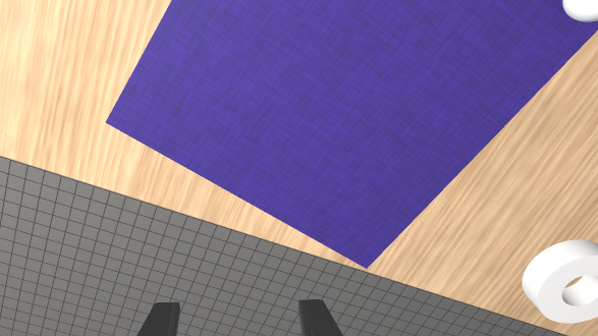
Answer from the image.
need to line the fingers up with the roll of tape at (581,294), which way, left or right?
right
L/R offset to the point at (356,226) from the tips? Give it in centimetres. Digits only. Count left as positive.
-9.0
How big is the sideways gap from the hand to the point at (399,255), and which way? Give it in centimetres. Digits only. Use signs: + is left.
-12.9
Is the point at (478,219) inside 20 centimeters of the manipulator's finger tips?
No.
